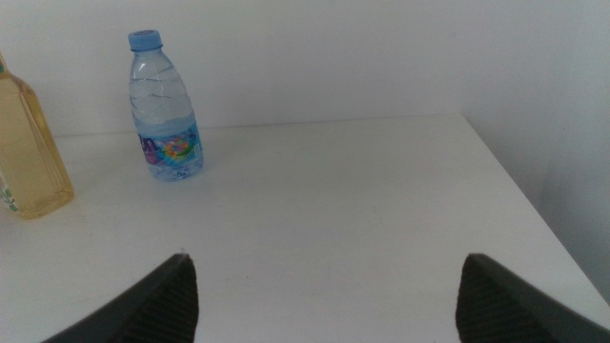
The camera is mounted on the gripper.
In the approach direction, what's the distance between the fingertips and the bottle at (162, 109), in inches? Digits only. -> 14.5
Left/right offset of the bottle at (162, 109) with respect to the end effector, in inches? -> left by 6.5
